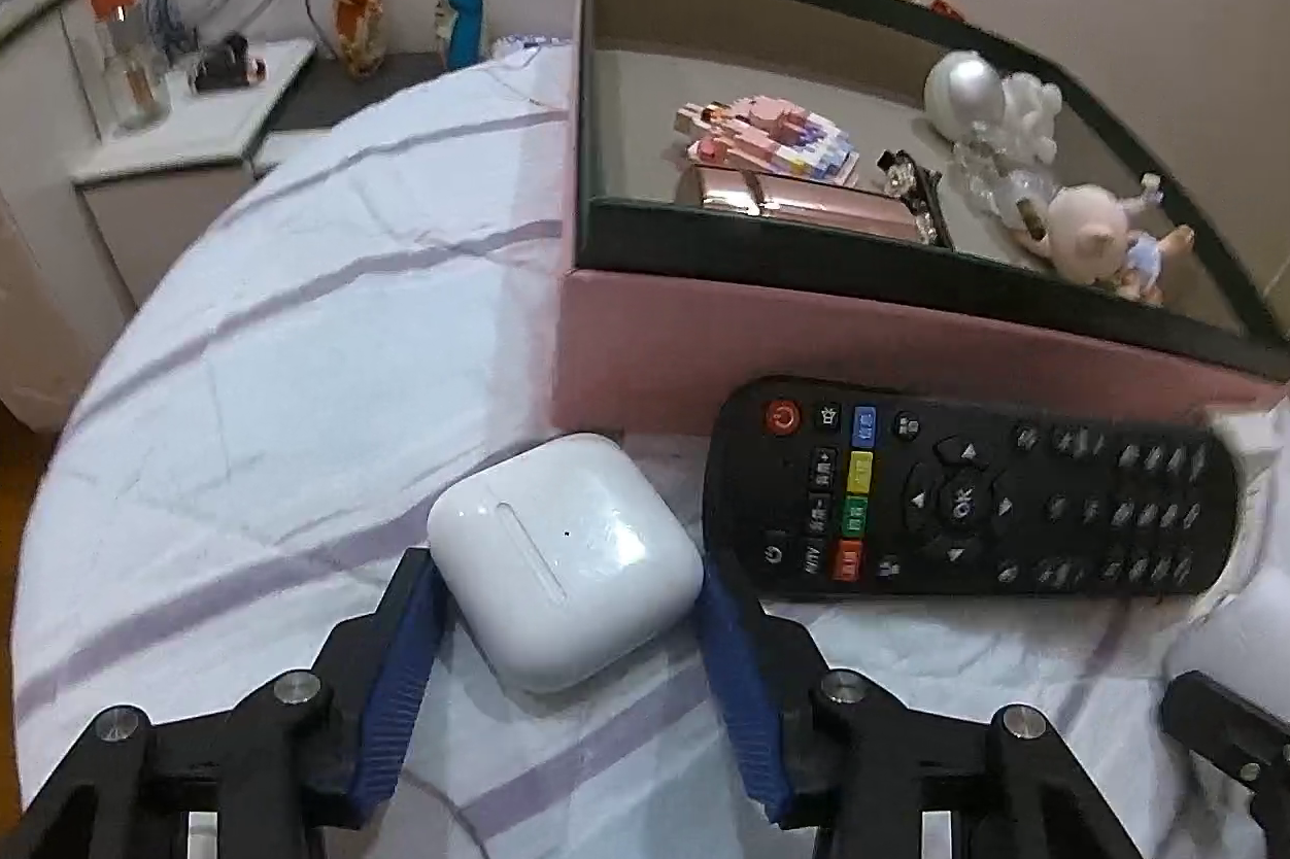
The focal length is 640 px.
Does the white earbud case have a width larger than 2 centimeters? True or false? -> true
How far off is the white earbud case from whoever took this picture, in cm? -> Looks like 10.5 centimeters.
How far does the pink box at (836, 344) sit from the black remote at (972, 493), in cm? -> approx 4.2 centimeters
